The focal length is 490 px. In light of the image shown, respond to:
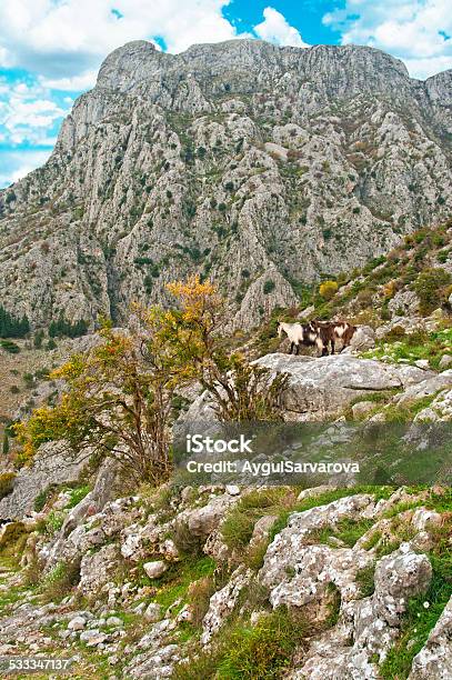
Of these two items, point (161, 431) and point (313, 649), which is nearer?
point (313, 649)

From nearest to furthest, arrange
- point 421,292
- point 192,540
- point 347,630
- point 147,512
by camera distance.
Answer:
point 347,630 < point 192,540 < point 147,512 < point 421,292

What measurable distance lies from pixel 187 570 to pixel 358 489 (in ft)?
14.1

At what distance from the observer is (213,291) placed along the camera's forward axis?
16.1 meters

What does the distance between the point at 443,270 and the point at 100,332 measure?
23.4 metres

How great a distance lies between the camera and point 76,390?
15727 millimetres

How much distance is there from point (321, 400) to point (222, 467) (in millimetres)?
4503

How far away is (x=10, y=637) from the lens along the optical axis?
10398 mm

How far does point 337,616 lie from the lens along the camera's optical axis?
5.64m

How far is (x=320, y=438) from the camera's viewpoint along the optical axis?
11273 millimetres

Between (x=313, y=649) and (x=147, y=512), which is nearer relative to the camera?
(x=313, y=649)

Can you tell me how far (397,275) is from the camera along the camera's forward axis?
122 ft

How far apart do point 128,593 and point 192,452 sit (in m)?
3.92

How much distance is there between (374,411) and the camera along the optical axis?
470 inches

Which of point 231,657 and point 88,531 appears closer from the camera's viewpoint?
point 231,657

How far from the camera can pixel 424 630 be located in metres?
4.48

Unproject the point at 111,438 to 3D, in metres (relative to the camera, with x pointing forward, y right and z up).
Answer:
(16.86, -3.95, -3.39)

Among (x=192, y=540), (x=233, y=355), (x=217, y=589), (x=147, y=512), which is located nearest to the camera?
(x=217, y=589)

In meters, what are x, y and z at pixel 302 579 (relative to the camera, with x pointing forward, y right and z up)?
(6.22, 0.98, -3.05)

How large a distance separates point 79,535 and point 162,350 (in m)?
6.08

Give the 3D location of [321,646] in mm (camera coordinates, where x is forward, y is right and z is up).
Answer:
(5344, 1045, -3346)

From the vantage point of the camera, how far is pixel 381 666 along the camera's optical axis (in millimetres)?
4500

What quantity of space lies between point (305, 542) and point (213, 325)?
954cm
